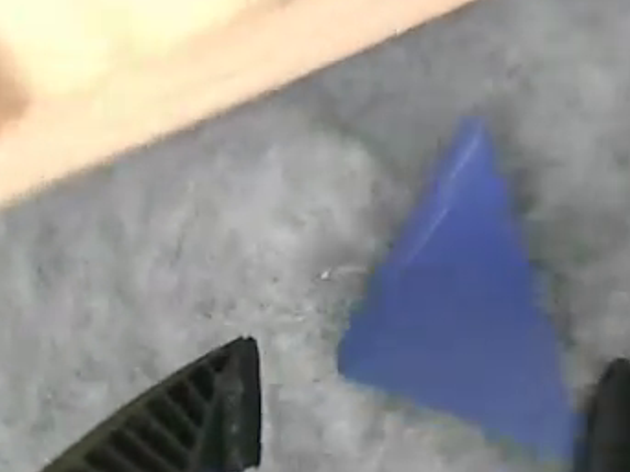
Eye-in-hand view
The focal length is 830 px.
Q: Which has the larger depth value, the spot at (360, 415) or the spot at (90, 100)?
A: spot at (360, 415)
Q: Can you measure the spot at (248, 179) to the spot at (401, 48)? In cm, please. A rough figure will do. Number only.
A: 3
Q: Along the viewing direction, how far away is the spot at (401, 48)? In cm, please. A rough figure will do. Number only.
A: 12
